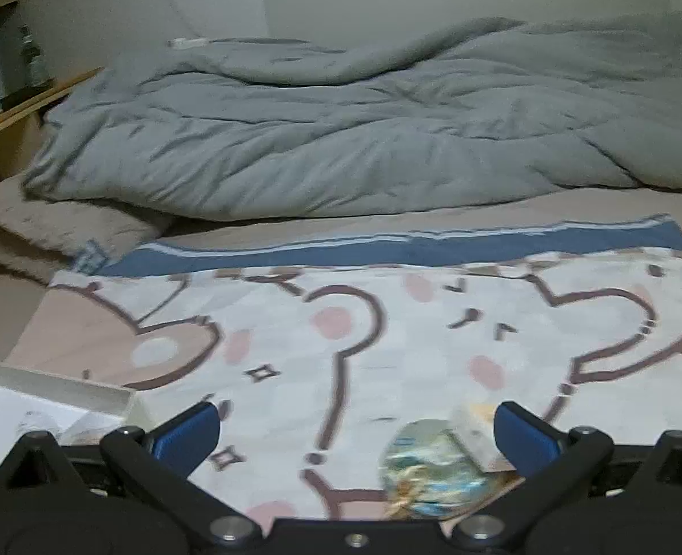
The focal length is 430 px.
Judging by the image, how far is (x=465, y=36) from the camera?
845mm

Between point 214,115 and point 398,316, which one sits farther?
point 214,115

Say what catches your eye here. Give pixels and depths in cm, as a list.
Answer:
- packet (477, 432): 26.9 cm
- tray (48, 381): 39.5 cm
- ball (431, 467): 27.7 cm

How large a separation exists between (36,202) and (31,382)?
40.2 cm

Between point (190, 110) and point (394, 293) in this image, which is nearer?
point (394, 293)

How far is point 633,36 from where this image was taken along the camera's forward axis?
0.691m

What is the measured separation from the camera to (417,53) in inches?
33.84

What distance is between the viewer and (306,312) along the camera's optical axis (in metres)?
0.470

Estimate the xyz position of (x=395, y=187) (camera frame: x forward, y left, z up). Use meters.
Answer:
(0.658, -0.085, 0.142)

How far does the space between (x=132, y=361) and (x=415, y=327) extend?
0.332 meters

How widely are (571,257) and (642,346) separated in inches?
5.88

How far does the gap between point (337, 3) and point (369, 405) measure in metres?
1.006

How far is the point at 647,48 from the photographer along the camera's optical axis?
686 mm

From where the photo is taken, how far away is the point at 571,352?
1.200 ft

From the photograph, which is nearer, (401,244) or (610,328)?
(610,328)

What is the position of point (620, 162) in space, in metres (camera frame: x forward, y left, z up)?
(0.588, -0.464, 0.200)

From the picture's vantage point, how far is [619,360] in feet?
1.113

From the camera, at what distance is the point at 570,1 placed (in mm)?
819
